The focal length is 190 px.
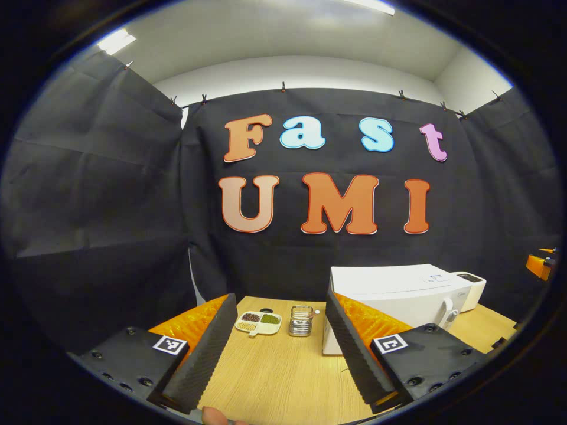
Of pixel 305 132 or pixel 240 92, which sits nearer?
pixel 305 132

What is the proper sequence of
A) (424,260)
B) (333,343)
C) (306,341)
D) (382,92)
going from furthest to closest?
(382,92) > (424,260) > (306,341) > (333,343)

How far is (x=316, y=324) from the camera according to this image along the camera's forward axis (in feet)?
1.968

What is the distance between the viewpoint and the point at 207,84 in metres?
1.032

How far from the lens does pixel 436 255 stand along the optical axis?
0.766 meters

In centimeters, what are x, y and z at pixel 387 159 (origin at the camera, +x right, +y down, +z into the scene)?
(53.1, -30.8, 83.1)

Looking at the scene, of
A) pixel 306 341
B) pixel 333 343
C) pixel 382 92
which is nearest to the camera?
pixel 333 343

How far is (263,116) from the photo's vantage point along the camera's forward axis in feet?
3.110

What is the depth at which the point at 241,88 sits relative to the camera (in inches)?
40.06

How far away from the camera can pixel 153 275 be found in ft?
2.189

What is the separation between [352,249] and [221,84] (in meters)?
1.490

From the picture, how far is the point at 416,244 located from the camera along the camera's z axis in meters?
0.794

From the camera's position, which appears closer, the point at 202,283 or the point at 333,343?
the point at 333,343

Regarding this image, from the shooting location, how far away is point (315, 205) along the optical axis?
86.5 cm

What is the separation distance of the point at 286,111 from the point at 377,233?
883 millimetres

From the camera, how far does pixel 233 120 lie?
3.218ft

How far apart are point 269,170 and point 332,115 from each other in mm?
499

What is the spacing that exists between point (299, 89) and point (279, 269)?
3.944ft

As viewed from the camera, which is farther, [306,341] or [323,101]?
[323,101]

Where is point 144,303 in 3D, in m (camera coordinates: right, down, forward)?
(-0.600, 0.446, 0.567)

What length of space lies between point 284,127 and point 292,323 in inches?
40.32

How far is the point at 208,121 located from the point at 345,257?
1198 millimetres

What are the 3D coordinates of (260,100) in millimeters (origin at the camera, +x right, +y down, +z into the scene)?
(-137, -790, 970)
